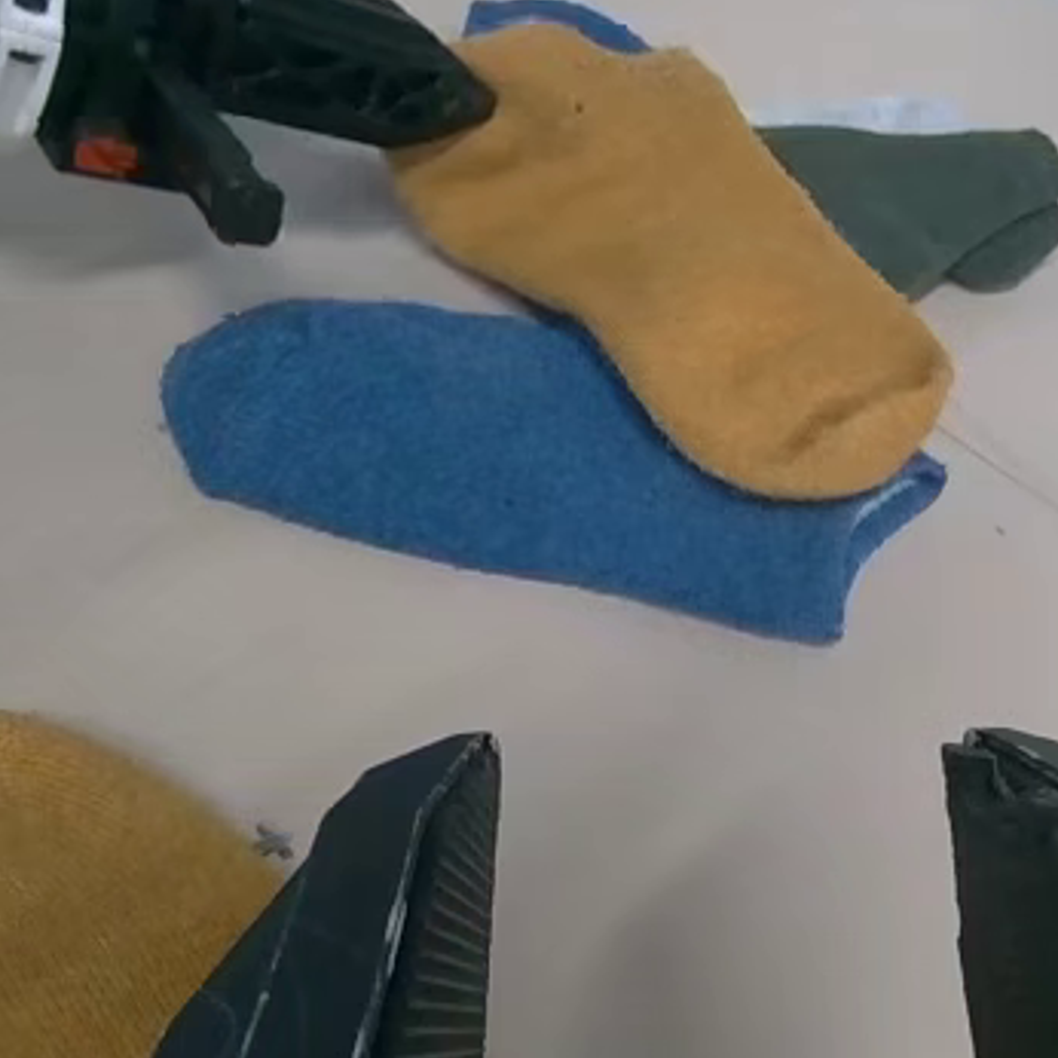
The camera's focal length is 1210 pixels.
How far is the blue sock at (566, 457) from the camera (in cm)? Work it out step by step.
Real span ~ 16.1 cm
Edges: (168, 368), (893, 530)
Span in the image = sqrt((893 - 168)**2 + (530 - 368)**2) = 743 px
Distance from the camera = focal length * real span / span in the image = 1210 * 16.1 / 743 = 26.2 cm
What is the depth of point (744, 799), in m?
0.221
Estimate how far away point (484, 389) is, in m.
0.261
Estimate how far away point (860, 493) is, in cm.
27.2
